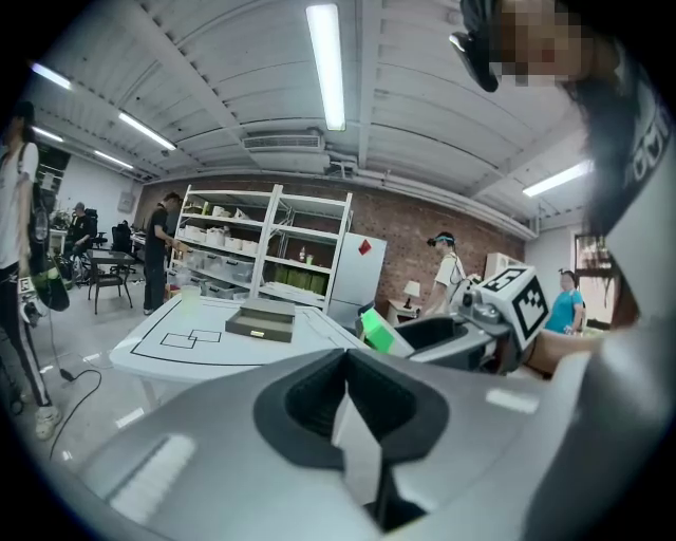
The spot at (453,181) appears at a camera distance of 2216 millimeters.
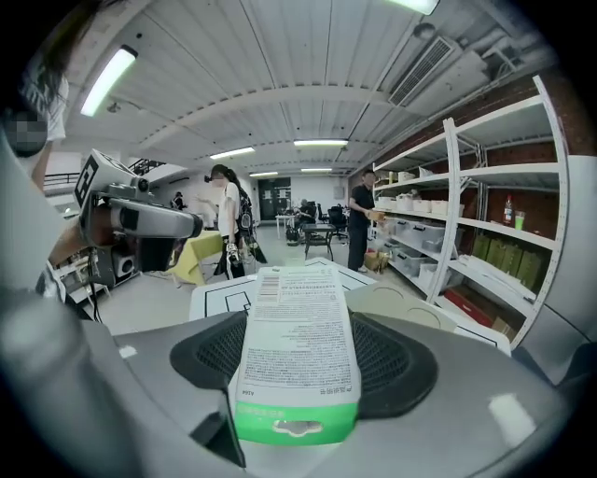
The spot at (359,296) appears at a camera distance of 334 millimeters.
